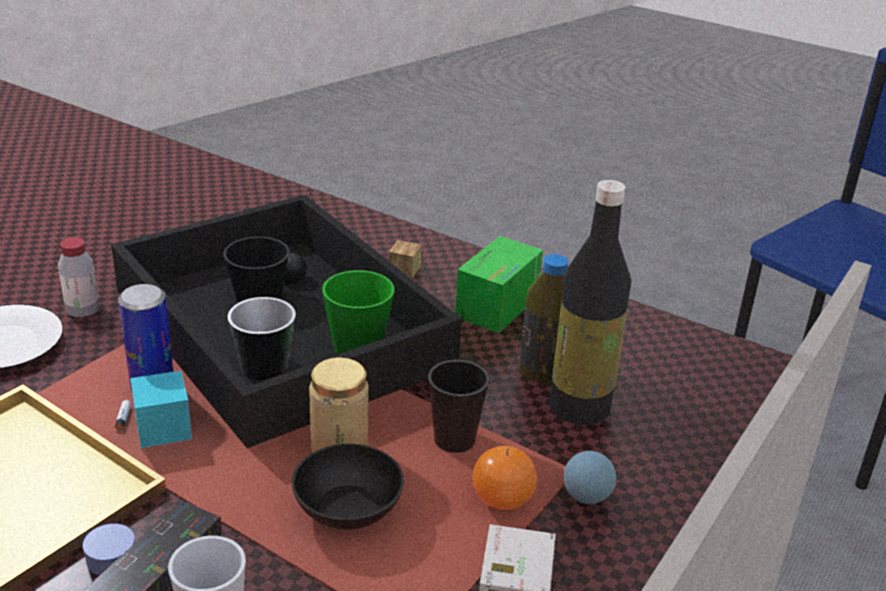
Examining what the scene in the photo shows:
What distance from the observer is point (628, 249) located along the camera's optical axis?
333.9cm

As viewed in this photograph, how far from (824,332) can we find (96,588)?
0.810 metres

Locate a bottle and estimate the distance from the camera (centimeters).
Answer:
[592, 317], 119.7 centimeters

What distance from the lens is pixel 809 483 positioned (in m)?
2.434

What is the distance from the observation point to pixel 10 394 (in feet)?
4.106

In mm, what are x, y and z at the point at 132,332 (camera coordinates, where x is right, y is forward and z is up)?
(-360, 1225, -43)

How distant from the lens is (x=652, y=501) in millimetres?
1168

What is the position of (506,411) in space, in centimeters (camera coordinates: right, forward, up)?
(7.7, 129.3, -14.2)

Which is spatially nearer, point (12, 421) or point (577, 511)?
point (577, 511)

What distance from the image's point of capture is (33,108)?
2.023 m

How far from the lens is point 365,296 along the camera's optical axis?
1392 mm

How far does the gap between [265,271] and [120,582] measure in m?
0.518

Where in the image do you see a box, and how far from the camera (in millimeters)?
(496, 283), 1401 millimeters

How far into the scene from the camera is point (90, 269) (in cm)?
140.6

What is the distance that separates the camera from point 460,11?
478.9cm

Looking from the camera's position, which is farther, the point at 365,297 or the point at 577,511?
the point at 365,297

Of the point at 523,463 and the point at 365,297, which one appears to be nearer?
the point at 523,463

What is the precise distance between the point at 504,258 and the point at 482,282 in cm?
6.4

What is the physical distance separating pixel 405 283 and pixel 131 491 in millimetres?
443
